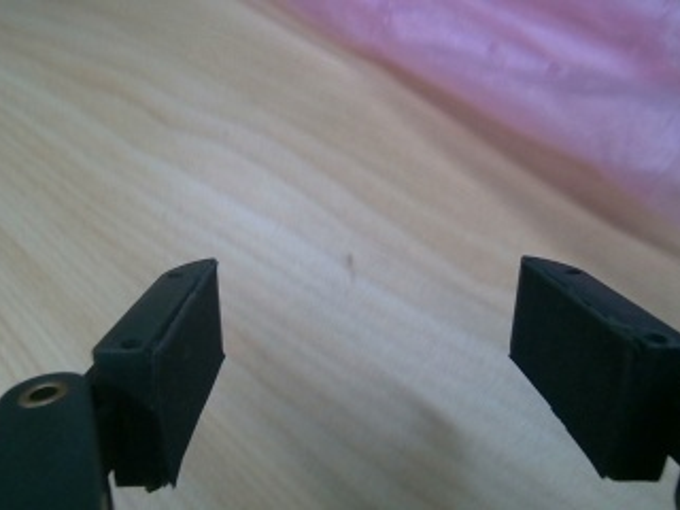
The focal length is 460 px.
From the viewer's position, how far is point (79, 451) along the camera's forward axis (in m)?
0.051

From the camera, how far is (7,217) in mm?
152

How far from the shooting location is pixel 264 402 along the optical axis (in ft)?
0.402

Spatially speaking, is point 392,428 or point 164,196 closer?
point 392,428

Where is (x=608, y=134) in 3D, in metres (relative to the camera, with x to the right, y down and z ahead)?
(0.108, -0.049, 0.188)

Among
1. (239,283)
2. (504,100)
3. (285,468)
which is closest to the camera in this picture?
(285,468)

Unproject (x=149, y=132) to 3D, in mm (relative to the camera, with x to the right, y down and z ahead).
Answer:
(-74, -48, 177)

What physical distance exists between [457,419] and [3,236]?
153 mm

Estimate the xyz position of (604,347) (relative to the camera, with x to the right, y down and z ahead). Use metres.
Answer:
(0.042, 0.015, 0.073)

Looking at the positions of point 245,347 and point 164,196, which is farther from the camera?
point 164,196

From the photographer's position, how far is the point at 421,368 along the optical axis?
130 millimetres

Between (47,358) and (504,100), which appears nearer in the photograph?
(47,358)

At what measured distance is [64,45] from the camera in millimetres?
208

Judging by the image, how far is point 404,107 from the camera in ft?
0.631

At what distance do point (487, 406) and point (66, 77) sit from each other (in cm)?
20.9

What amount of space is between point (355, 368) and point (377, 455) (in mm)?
23

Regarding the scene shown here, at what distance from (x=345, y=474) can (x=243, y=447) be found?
0.027 m

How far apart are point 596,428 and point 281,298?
8.9cm

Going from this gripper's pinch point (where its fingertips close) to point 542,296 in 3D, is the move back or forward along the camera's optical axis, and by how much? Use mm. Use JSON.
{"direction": "back", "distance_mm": 23}

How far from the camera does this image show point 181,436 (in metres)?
0.072

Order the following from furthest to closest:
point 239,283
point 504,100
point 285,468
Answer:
point 504,100 > point 239,283 > point 285,468

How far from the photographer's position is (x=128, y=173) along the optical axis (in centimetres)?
16.5

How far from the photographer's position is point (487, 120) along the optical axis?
0.190 meters

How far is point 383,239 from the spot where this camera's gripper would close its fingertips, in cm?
4.4

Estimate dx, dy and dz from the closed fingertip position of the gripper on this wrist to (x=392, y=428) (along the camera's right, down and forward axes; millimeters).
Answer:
(8, 37, 8)

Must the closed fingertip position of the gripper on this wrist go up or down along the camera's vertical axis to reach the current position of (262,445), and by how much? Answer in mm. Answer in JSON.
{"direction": "down", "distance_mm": 40}

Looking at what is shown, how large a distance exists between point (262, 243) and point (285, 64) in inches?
3.84
